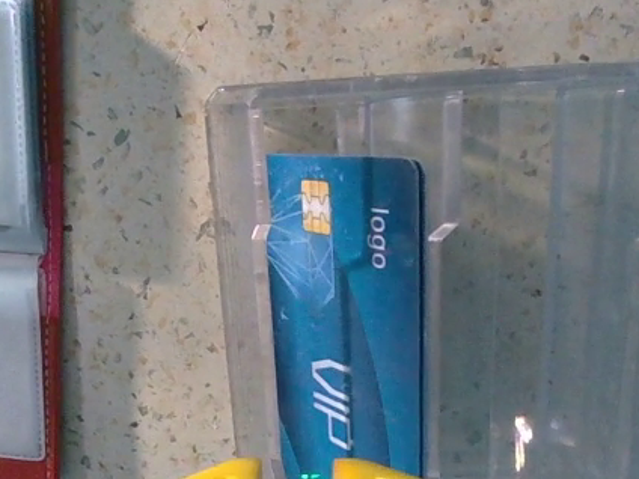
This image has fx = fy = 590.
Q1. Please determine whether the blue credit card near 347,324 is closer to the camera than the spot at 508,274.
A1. yes

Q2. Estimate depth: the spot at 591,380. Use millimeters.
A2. 158 millimeters

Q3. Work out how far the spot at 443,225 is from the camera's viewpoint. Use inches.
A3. 6 inches

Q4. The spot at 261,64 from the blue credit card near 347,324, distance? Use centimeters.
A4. 7 centimeters

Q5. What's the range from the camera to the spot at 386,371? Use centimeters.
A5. 12 centimeters

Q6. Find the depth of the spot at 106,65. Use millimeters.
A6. 146 millimeters

